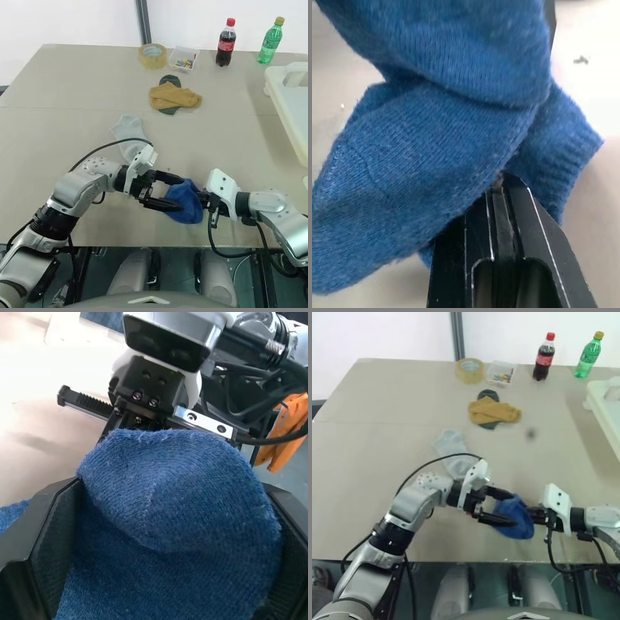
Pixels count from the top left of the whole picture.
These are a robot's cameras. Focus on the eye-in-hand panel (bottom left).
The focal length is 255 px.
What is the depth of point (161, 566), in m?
0.08
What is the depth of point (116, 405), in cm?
14.4
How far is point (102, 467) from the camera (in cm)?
8.9
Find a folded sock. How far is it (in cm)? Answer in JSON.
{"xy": [171, 505], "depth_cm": 7.4}
